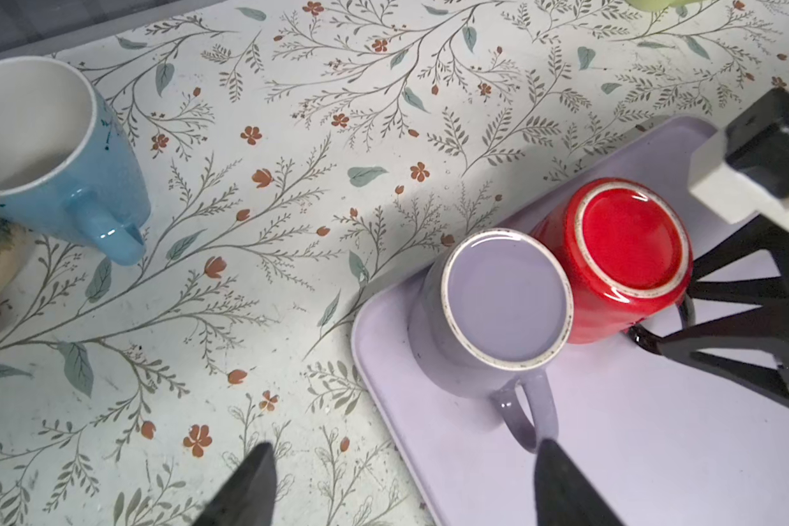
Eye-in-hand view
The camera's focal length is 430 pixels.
Which side edge of the frame is the lilac tray seen at (729, 481) farthest from: left or right?
left
Turned upside down by a half turn, would the image show the red mug in its left half?
yes
